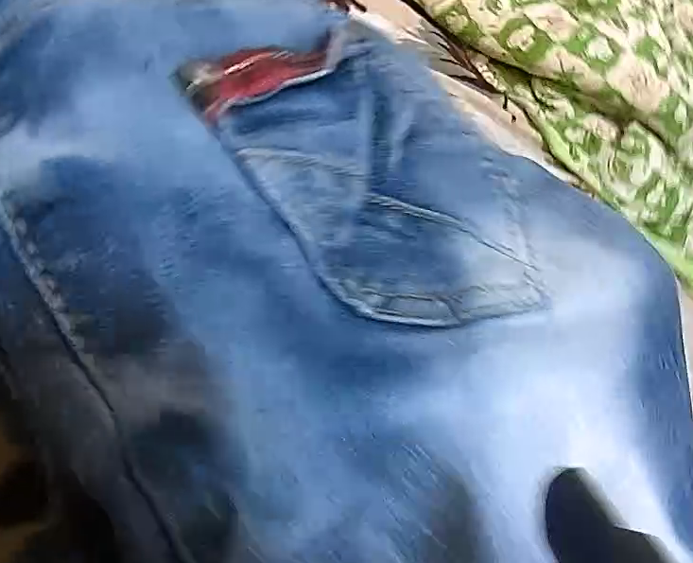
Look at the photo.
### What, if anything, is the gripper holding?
Nothing that can be seen

### Is it the jeans at (280, 306) or the cloth at (563, 22) that's farther from the camera?
The cloth.

### What's farther from the viewpoint: the surface at (474, 165) or the surface at (278, 153)?
The surface at (474, 165).

### Is the distance from the camera to the surface at (525, 334) greater than the distance to the surface at (190, 420)?
Yes.

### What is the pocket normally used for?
Carrying small items

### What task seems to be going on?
Some laundry seems to be getting handled, perhaps for folding.

